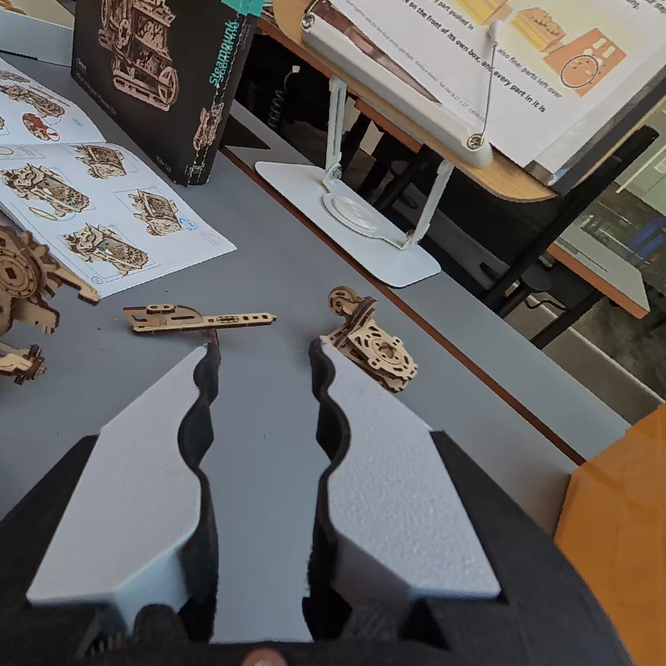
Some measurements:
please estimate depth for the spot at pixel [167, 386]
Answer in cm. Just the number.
10.4

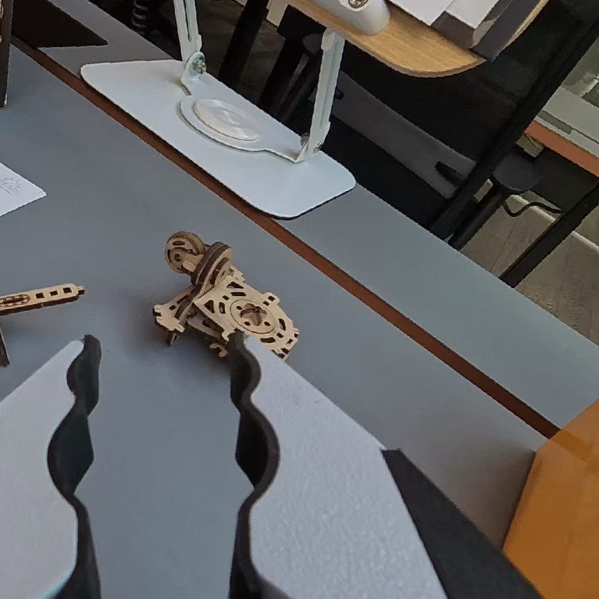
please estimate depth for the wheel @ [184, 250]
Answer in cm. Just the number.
26.5

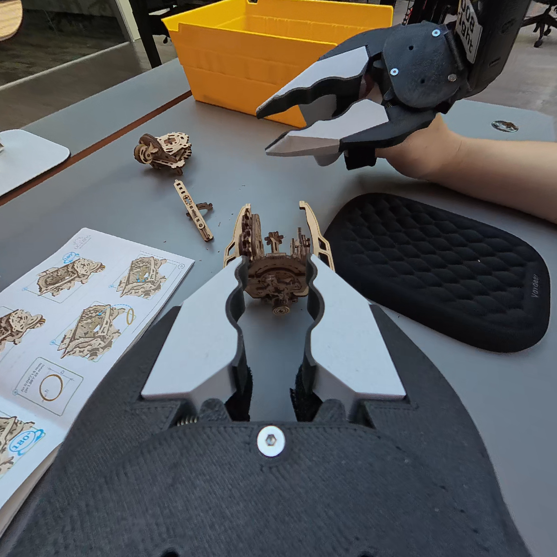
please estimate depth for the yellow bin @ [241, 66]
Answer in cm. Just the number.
33.6

